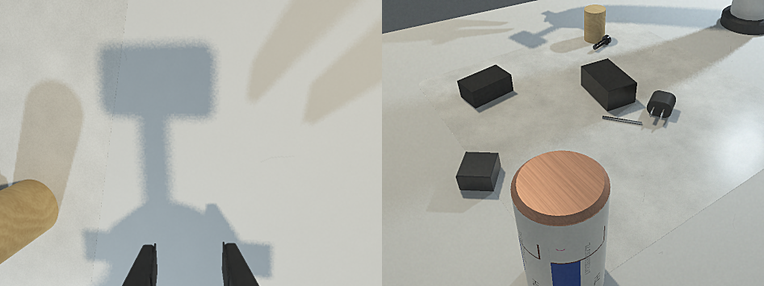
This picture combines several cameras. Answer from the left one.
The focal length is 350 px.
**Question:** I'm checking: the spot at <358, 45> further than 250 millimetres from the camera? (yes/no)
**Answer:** no

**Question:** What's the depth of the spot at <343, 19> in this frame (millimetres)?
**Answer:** about 158 millimetres

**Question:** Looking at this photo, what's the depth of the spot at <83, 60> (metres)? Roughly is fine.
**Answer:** about 0.19 metres

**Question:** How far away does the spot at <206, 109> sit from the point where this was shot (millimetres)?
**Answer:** about 183 millimetres

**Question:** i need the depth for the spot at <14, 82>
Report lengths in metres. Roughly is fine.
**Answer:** about 0.21 metres

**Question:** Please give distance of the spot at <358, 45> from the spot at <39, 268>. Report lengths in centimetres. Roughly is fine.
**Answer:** about 23 centimetres

